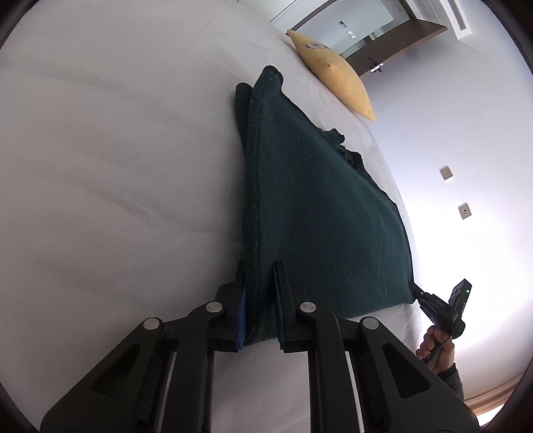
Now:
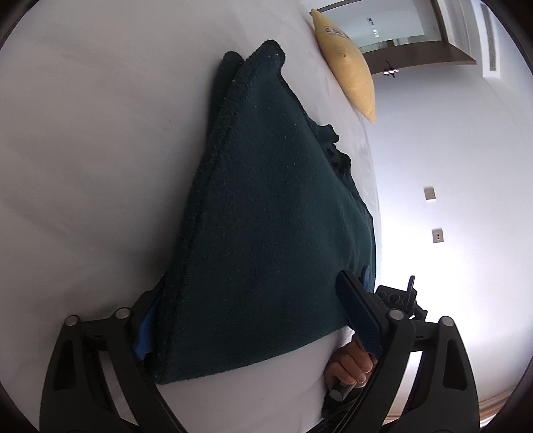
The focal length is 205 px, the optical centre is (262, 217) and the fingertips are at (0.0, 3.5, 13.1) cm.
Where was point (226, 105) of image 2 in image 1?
[251, 117]
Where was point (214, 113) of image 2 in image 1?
[244, 126]
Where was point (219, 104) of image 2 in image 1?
[245, 119]
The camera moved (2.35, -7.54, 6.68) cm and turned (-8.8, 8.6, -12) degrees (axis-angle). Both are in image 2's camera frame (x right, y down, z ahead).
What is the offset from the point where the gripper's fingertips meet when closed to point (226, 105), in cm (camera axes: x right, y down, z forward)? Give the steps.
Match in image 1: (251, 117)
Lens distortion: too large to triangulate
Depth ≈ 12.7 cm
Right of the camera ≈ -2.5 cm
Down from the camera ≈ -7.9 cm
From the fingertips = (right, down, depth) − fingertips = (-2.5, -7.9, 12.7) − (0.0, 3.5, 13.1) = (-2.5, -11.4, -0.4) cm
Is that point where the fingertips would close? no
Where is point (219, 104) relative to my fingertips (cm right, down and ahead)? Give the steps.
Match in image 1: (245, 119)
Lens distortion: too large to triangulate
Depth ≈ 13.4 cm
Right of the camera ≈ -3.3 cm
Down from the camera ≈ -8.5 cm
From the fingertips = (right, down, depth) − fingertips = (-3.3, -8.5, 13.4) − (0.0, 3.5, 13.1) = (-3.3, -12.0, 0.3) cm
Is that point where the fingertips would close? no
